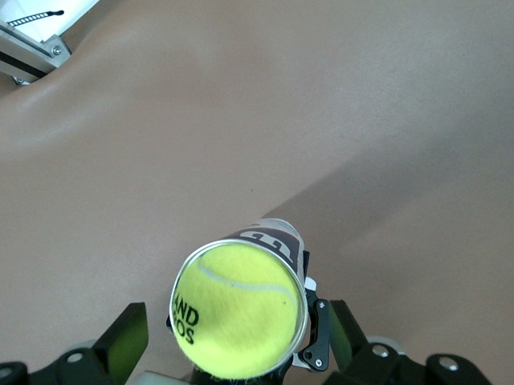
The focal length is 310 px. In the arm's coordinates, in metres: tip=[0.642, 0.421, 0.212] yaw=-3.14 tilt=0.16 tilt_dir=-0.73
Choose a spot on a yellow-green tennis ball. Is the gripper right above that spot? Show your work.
Yellow-green tennis ball: pixel (234, 306)
Where the gripper would land: (238, 306)
Error right in the image ≈ 0.000 m
Error up in the image ≈ 0.004 m
Image right, in the arm's axes = (cos(yaw), sin(yaw)) = (cos(-3.14), sin(-3.14)) = (-1.000, -0.002)
Image up, in the arm's axes = (-sin(yaw), cos(yaw)) = (0.002, -1.000)
Move = error right · image right + error up · image up = 0.000 · (-1.000, -0.002) + 0.004 · (0.002, -1.000) = (0.000, -0.004) m
Goal = tip + move = (0.642, 0.421) + (0.000, -0.004) = (0.642, 0.417) m
Distance to move = √(0.000² + (-0.004)²) = 0.004 m
Lined up (within 0.02 m)? 0.004 < 0.02, so yes
